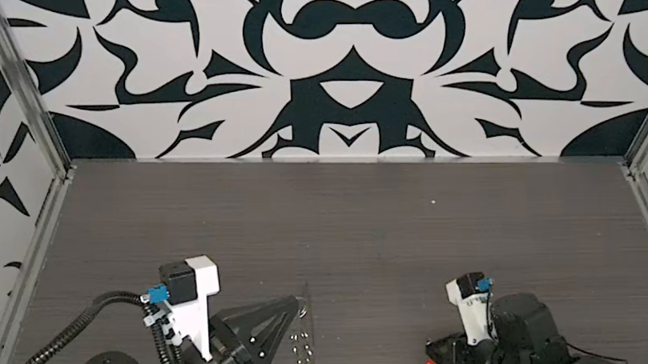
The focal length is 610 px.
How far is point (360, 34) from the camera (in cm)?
106.4
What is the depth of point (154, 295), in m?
0.541
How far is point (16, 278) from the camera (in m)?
1.116
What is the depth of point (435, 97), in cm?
116.6
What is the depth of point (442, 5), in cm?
102.3
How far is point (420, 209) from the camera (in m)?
1.191
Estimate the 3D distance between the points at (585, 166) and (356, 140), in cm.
47.3
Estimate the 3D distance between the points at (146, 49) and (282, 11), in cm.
25.6
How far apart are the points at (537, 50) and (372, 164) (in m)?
0.380
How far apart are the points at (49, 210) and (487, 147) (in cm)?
89.9
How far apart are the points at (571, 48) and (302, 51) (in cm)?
48.1
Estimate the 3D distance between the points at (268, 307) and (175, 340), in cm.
9.8
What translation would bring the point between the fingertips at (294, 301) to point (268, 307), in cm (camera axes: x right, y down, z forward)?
-2.4, 0.4, -2.2
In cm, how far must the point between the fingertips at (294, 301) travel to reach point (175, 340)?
13.0
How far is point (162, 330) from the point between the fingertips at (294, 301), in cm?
14.3
